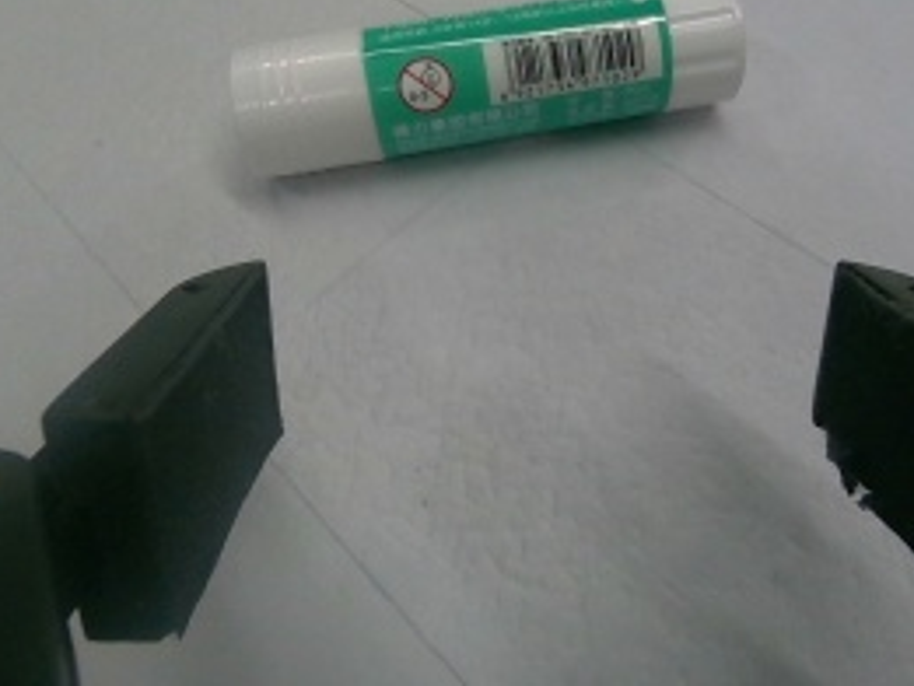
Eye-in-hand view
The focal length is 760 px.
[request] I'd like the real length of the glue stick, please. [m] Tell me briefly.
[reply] Around 0.095 m long.
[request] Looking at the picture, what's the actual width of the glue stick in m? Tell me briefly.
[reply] Just about 0.023 m.
